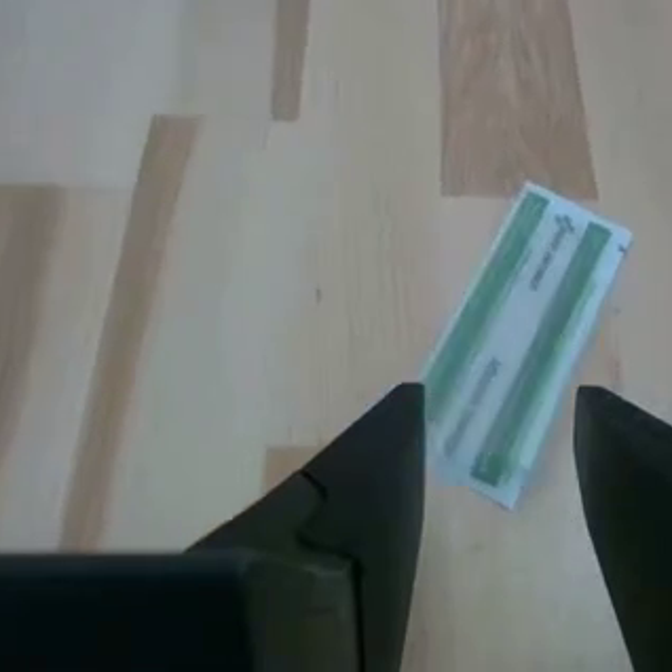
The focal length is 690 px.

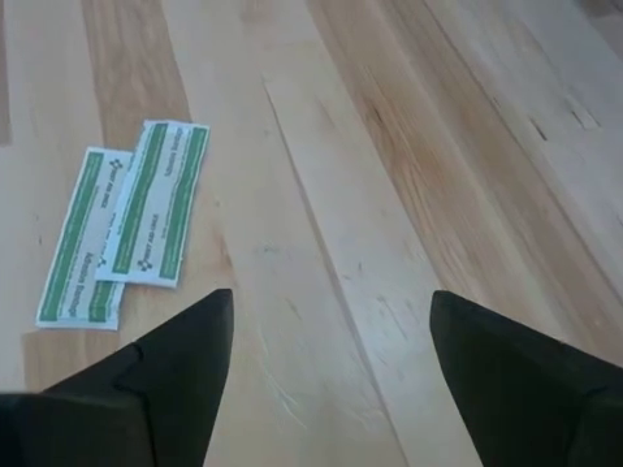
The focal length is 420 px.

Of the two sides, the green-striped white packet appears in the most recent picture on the left.
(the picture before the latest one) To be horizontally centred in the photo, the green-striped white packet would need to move left.
